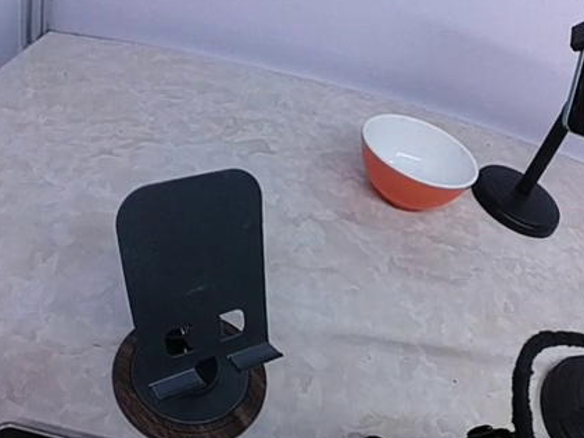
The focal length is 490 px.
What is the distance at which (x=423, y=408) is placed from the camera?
0.982 ft

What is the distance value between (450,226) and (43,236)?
1.188 feet

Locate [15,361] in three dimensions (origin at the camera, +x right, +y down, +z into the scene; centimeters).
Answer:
(-17.1, 8.4, 26.0)

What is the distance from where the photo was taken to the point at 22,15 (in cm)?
58.4

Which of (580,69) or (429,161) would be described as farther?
(429,161)

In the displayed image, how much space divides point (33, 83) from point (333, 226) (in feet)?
1.228

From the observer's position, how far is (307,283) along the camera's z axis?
364 mm

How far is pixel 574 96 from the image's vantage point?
379mm

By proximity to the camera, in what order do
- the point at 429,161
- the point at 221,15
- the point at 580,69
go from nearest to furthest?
the point at 580,69
the point at 429,161
the point at 221,15

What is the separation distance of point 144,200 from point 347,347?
192 mm

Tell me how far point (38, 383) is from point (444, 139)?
16.60 inches

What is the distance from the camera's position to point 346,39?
0.627 meters

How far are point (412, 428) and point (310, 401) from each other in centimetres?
6.9

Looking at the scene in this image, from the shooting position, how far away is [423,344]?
13.44 inches

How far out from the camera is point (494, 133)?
0.658 m

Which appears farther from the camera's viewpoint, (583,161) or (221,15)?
(583,161)

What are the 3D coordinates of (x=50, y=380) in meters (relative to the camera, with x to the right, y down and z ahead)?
(-0.145, 0.093, 0.257)

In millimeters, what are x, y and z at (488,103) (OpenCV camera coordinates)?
(286, -174, 668)

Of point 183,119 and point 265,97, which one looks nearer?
point 183,119

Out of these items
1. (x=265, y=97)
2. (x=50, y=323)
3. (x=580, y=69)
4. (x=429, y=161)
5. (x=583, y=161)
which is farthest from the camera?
(x=583, y=161)

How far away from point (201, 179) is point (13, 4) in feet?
1.852

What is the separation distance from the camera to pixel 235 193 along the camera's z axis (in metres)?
0.214

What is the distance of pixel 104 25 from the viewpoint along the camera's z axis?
24.65 inches
